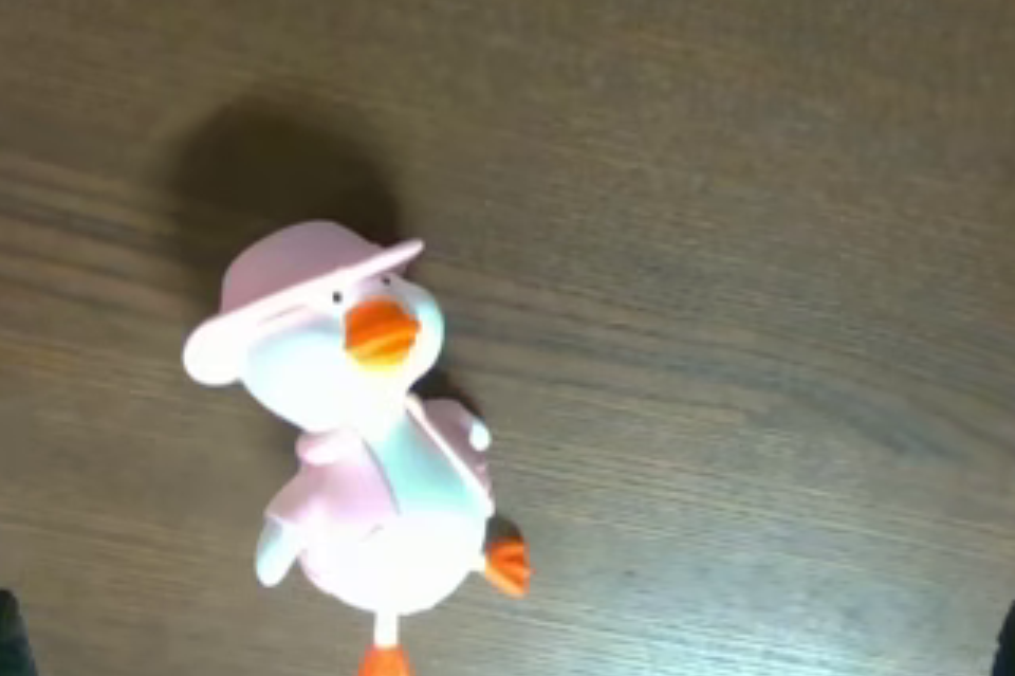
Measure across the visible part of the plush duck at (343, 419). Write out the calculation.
Actual size ≈ 10.3 cm
Edge pixels: (281, 233), (410, 615)
Apparent size = √((410 − 281)² + (615 − 233)²) = 403 px
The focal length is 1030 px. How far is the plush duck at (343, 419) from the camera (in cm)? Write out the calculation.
Distance from the camera = focal length × actual size / apparent size = 1030 × 10.3 / 403 = 26.3 cm
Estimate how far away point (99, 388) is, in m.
0.29
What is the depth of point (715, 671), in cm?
32.1
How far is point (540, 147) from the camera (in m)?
0.30
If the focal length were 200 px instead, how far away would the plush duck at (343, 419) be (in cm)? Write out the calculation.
Distance from the camera = focal length × actual size / apparent size = 200 × 10.3 / 403 = 5.1 cm
